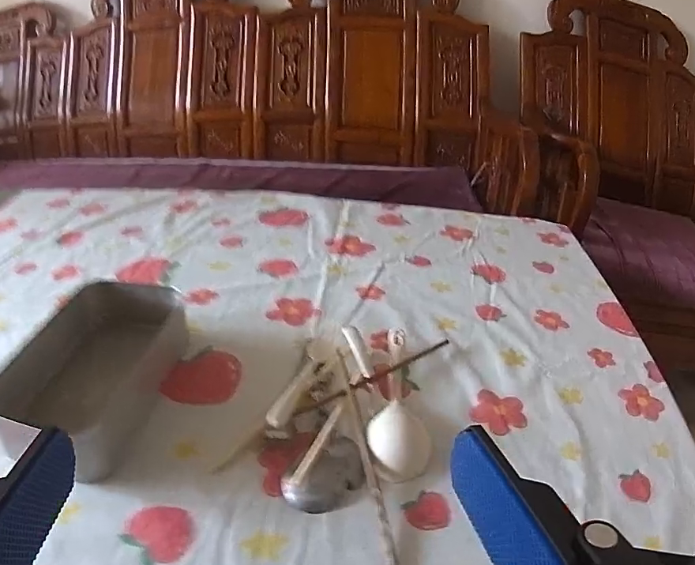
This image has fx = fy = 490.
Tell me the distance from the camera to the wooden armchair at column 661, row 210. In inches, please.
52.9 inches
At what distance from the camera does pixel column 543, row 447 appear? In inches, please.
14.9 inches
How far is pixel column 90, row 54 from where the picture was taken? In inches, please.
55.4 inches
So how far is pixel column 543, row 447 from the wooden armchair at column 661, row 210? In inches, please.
53.2 inches
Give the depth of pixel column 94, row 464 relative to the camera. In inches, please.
11.8 inches
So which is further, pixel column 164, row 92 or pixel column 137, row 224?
Pixel column 164, row 92
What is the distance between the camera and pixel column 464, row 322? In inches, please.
21.1 inches
